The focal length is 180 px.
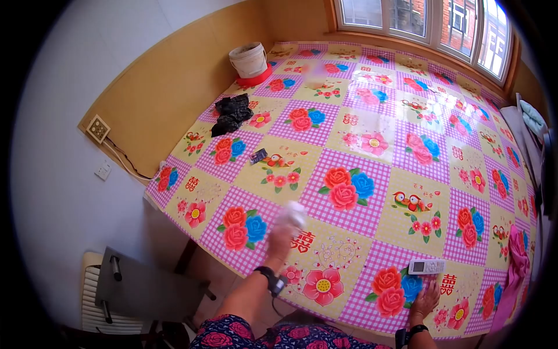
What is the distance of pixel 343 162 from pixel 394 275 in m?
0.486

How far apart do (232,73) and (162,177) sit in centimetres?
96.5

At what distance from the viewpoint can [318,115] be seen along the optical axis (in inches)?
34.83

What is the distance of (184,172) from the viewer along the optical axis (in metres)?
0.903

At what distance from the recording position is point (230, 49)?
1.117 meters

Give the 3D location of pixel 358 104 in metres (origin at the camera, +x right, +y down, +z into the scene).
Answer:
(0.414, -0.387, 0.872)

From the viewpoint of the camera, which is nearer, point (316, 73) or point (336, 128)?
point (336, 128)

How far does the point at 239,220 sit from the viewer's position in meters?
0.682

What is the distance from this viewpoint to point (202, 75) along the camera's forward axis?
1.052 meters

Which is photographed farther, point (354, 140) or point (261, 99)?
point (261, 99)

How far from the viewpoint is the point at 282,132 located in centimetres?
87.5

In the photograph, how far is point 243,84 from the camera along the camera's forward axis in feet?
4.153

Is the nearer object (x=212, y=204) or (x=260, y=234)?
(x=260, y=234)

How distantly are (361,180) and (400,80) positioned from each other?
886 mm

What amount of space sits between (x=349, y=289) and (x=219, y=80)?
1.490 metres

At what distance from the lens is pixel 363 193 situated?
0.618 m

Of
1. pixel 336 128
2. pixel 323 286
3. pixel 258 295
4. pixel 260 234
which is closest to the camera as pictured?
pixel 258 295

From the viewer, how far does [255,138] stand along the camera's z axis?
35.43 inches

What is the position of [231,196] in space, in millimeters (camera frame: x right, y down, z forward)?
(-223, 95, 748)

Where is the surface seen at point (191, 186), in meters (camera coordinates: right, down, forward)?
(-0.478, 0.062, 0.839)

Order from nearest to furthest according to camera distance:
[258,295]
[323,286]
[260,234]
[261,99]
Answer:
[258,295] < [323,286] < [260,234] < [261,99]

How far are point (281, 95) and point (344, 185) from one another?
0.730 metres

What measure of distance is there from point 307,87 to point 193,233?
1060 millimetres
